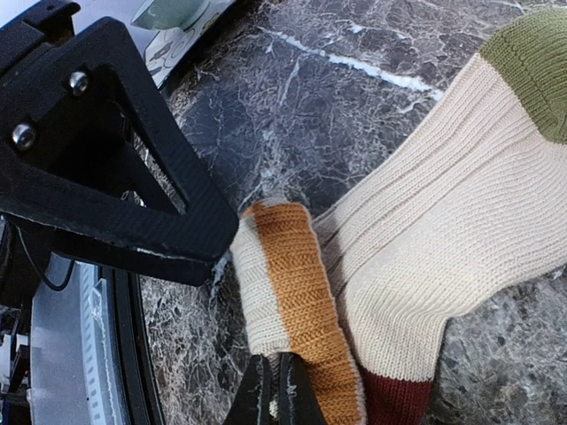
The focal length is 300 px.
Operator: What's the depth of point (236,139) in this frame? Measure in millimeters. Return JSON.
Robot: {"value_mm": 181}
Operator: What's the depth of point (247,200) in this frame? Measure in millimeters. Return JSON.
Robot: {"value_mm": 156}
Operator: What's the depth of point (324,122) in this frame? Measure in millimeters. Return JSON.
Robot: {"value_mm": 141}
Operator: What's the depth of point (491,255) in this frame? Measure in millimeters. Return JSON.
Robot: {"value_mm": 70}
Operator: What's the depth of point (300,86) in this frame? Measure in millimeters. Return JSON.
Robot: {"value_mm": 160}
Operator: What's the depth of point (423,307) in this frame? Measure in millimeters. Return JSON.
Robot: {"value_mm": 79}
